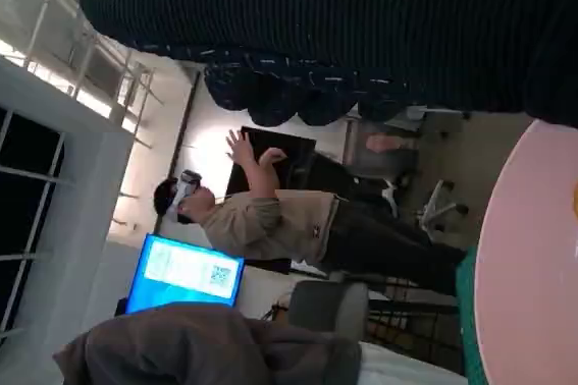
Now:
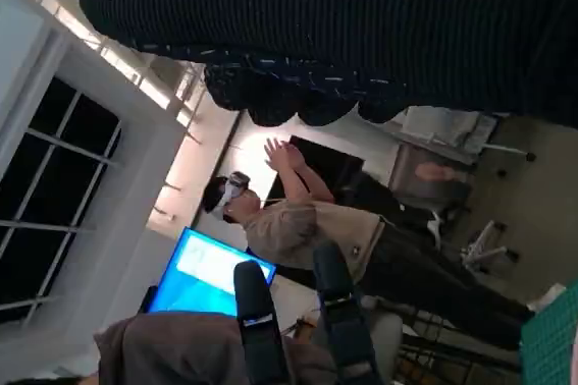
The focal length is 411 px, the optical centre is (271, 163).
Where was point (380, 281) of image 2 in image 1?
[343, 254]
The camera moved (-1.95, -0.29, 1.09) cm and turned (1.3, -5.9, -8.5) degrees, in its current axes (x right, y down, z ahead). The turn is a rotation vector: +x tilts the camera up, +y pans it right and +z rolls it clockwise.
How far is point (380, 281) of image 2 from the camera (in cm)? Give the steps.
In image 1: (343, 254)
Lens distortion: small
Corrected for the turn = (343, 254) rotated by (-1.3, 5.9, 8.5) degrees = (372, 279)
Shift in x = 372 − 380 = -8 px, too small to triangulate
Estimated depth ≈ 118.8 cm
